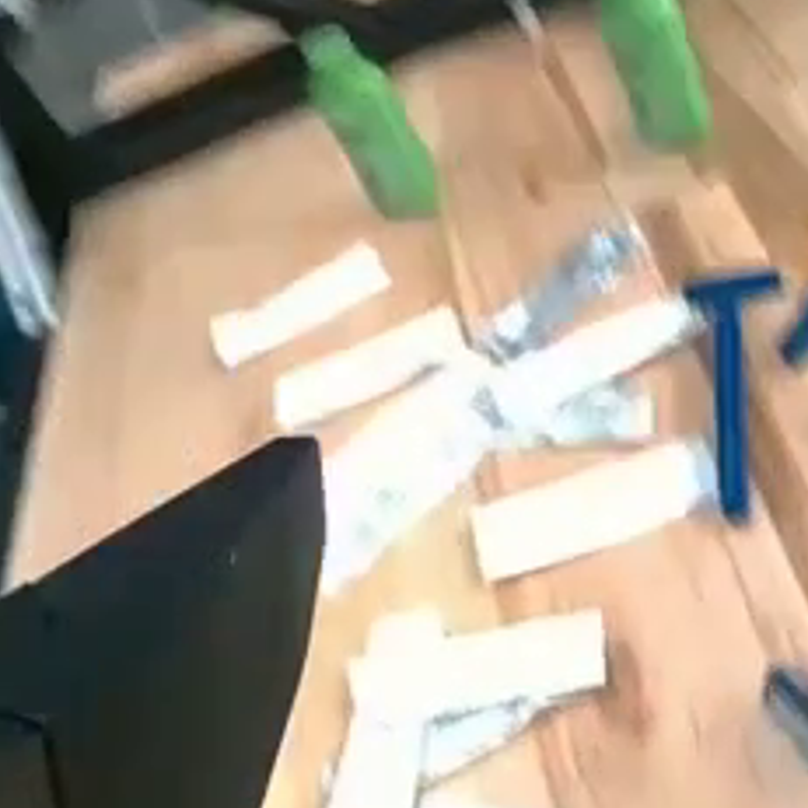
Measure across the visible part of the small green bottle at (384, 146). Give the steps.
Actual size ≈ 10.6 cm
Endpoints: (315, 32), (425, 215)
Size in pixels = √((425 − 315)² + (215 − 32)²) = 214 px
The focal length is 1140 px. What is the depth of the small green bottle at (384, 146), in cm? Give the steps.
Distance = focal length × actual size / size in pixels = 1140 × 10.6 / 214 = 56.5 cm
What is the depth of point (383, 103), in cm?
54.6
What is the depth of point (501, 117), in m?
0.620
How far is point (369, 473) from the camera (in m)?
0.463
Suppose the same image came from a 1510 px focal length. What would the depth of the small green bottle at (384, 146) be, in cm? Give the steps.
Distance = focal length × actual size / size in pixels = 1510 × 10.6 / 214 = 74.8 cm
